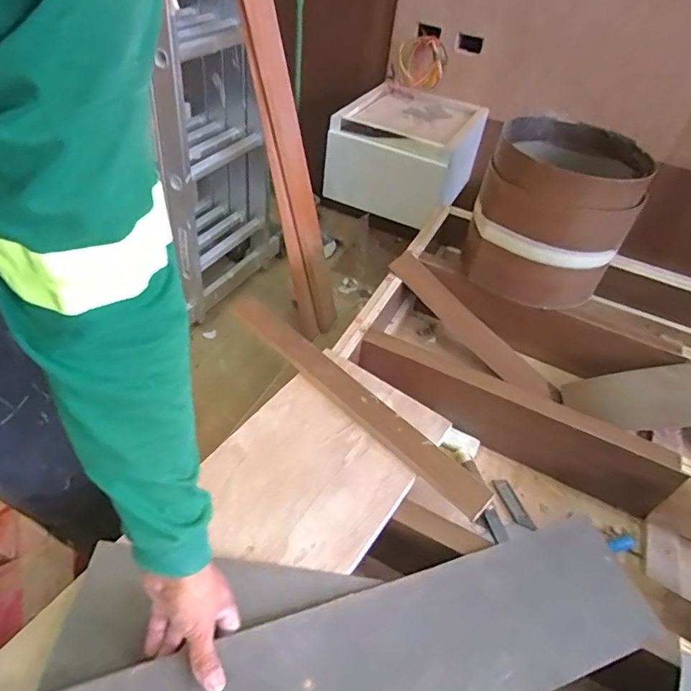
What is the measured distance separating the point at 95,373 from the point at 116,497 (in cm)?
12.8

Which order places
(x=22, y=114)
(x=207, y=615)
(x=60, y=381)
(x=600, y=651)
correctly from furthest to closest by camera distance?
(x=600, y=651), (x=207, y=615), (x=60, y=381), (x=22, y=114)

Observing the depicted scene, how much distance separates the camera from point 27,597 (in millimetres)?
838

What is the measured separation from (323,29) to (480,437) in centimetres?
141.1

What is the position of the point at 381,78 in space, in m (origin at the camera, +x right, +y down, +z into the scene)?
(0.112, -0.836, 1.543)

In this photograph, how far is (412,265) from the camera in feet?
3.70

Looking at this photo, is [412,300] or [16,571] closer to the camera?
[16,571]

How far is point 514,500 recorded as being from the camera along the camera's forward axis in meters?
0.91

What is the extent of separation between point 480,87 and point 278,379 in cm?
108.4

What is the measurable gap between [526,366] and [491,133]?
0.77 m

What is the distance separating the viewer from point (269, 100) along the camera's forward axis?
106.7 cm

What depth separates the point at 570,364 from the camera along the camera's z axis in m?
1.14

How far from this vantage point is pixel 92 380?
1.137ft

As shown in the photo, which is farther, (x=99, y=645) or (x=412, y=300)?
(x=412, y=300)

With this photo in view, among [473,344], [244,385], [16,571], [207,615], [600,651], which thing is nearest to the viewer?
[207,615]

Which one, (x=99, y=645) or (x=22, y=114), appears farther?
(x=99, y=645)

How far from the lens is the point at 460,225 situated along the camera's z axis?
1.30m

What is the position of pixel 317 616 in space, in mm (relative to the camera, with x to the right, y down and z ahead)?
(-32, 309, 590)

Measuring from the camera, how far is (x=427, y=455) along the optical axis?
2.452 feet

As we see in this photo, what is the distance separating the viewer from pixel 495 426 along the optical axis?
3.116ft

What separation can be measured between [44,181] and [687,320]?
1.28 meters

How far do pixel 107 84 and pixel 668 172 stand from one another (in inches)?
64.32

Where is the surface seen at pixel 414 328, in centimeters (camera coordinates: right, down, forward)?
(16.6, -4.3, 121.5)
